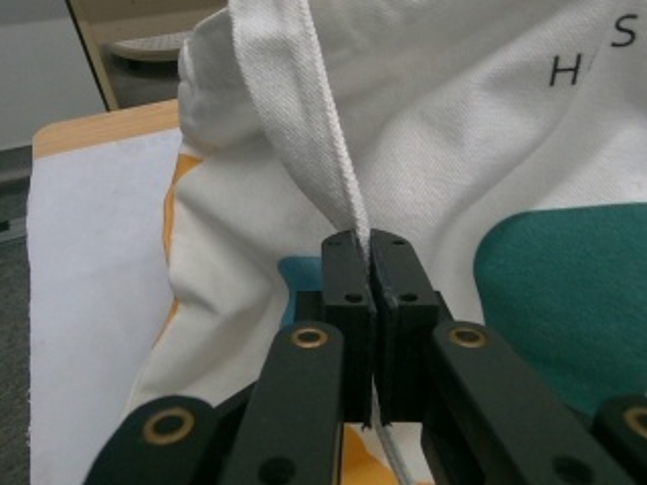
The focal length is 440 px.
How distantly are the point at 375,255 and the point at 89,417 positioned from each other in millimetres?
204

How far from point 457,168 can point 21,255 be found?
1271mm

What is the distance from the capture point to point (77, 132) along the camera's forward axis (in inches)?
17.00

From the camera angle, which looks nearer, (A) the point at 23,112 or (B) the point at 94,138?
(B) the point at 94,138

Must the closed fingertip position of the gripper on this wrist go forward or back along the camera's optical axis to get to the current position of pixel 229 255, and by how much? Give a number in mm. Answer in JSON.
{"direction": "forward", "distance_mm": 72}

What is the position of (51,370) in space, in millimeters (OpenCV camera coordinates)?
(-152, 72, 242)

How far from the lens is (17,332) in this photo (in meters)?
0.962

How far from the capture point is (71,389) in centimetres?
23.4

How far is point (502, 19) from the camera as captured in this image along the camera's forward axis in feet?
0.441

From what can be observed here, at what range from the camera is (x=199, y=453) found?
0.051m

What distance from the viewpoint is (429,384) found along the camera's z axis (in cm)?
7.6

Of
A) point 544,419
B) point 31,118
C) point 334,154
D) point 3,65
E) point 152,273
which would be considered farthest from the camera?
point 31,118

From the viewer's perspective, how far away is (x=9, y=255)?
111.1cm

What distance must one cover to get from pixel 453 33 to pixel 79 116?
148.4 centimetres

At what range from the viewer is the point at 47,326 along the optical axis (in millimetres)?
261

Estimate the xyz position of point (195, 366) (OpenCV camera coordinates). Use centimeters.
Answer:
(-5.5, 5.3, 18.8)

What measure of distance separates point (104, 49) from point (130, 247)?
1280 mm

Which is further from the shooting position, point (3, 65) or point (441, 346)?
point (3, 65)

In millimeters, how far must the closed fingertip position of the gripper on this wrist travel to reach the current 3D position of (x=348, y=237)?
16

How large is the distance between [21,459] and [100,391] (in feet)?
2.485

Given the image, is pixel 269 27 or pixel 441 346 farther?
pixel 269 27

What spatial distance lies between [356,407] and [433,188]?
85 mm

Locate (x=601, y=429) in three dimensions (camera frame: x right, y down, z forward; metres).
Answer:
(0.035, 0.024, 0.055)

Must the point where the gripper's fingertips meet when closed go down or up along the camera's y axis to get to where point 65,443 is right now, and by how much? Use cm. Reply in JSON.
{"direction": "down", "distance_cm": 9.2}

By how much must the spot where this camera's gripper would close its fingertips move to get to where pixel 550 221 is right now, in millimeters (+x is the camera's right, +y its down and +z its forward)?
(68, -15, 34)

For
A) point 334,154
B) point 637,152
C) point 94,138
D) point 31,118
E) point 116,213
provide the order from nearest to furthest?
1. point 334,154
2. point 637,152
3. point 116,213
4. point 94,138
5. point 31,118

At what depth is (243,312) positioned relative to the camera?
0.605 ft
